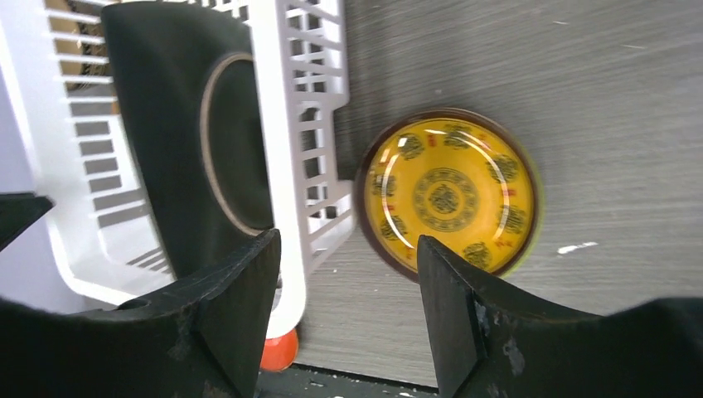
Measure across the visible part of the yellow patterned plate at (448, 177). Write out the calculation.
Physical size ≈ 14.7 cm
Opposite edges: (356, 199), (536, 187)
Size in pixels = sqrt((536 - 356)^2 + (199 - 187)^2) = 180 px
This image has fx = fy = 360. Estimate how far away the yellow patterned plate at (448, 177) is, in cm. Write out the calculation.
Distance = focal length * physical size / size in pixels = 360 * 14.7 / 180 = 29.4 cm
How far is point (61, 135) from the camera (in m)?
0.354
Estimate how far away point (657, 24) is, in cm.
22.8
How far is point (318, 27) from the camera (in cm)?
30.5
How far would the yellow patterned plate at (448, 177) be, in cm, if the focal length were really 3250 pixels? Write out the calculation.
Distance = focal length * physical size / size in pixels = 3250 * 14.7 / 180 = 265.4 cm
